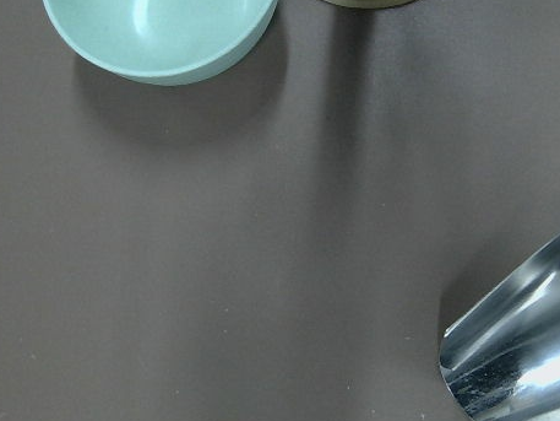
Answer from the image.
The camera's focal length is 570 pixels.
What's the front-to-back distance from the point at (537,334) to the point at (43,71), relative to the camera in centimetres? A rough figure will do. Write numbers in words.
=> nine centimetres
the depth at the point at (137,340) in centimetres? A rough figure will do. Write numbers in words.
=> thirty-four centimetres
the depth at the point at (7,221) in centimetres? A rough figure will do. Write numbers in words.
=> thirty-six centimetres
Give an estimate of the distance between the point at (99,5) and the point at (416,392). In centimetres, please. A rough figure will do. Write numbers in words.
=> twenty-nine centimetres
The point at (416,392) and the point at (190,97): which is further from the camera?
=> the point at (190,97)
Where along the depth axis is the point at (99,5), counting from the camera in centimetres? A rough figure will do. Write numbers in words.
=> thirty-five centimetres
What distance is there between the point at (7,221) and the point at (137,340) in centimetres? A rough figure will do. Write numbers in words.
=> eleven centimetres
